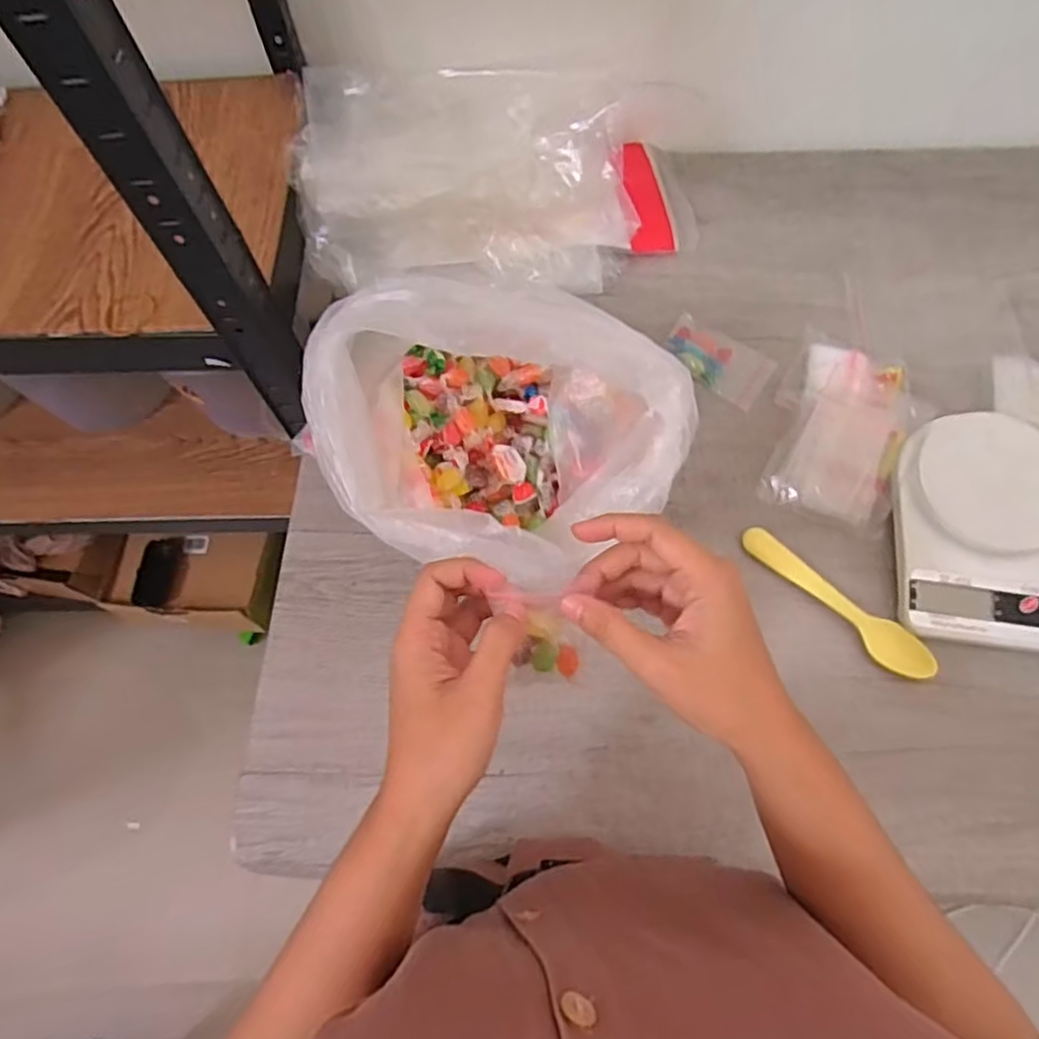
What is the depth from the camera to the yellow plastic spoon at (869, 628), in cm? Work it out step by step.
Opposite edges: (740, 537), (933, 678)
Real size across the line of sight: about 17.7 cm
Size in pixels = sqrt((933 - 740)^2 + (678 - 537)^2) = 239 px
Focal length: about 670 px
Distance = focal length * real size / size in pixels = 670 * 17.7 / 239 = 49.6 cm
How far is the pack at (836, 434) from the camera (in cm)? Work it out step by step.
Opposite edges: (867, 354), (811, 513)
Real size across the line of sight: about 13.8 cm
Size in pixels = sqrt((867 - 811)^2 + (513 - 354)^2) = 169 px
Distance = focal length * real size / size in pixels = 670 * 13.8 / 169 = 54.7 cm
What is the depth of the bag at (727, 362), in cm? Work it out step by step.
Opposite edges: (668, 334), (763, 389)
Real size across the line of sight: about 9.7 cm
Size in pixels = sqrt((763 - 668)^2 + (389 - 334)^2) = 110 px
Distance = focal length * real size / size in pixels = 670 * 9.7 / 110 = 59.1 cm
